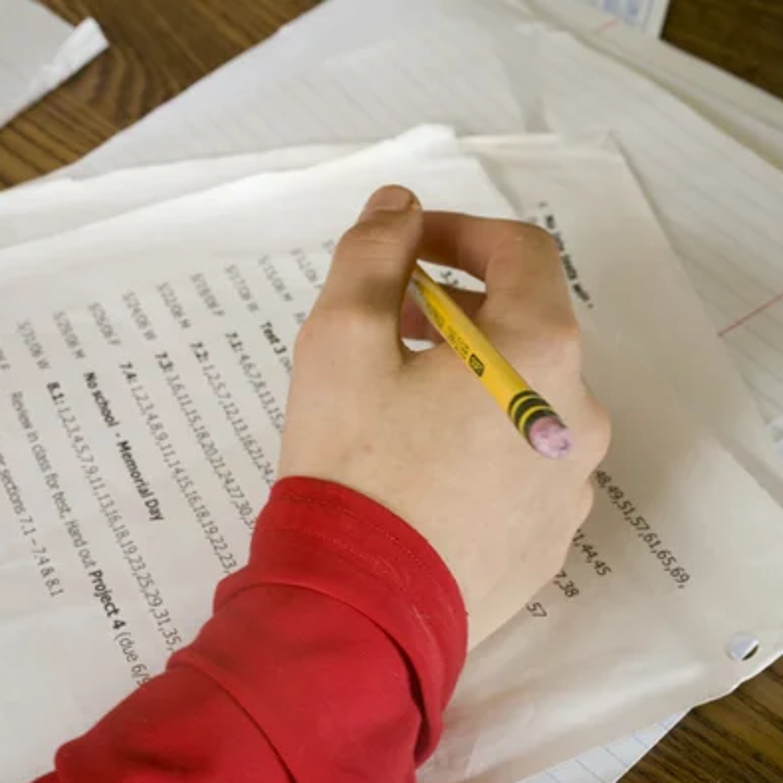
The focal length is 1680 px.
Question: the depth at the yellow pencil?
(A) 46.2 centimeters
(B) 6.4 centimeters
(C) 12.3 centimeters
(D) 23.8 centimeters
Answer: A

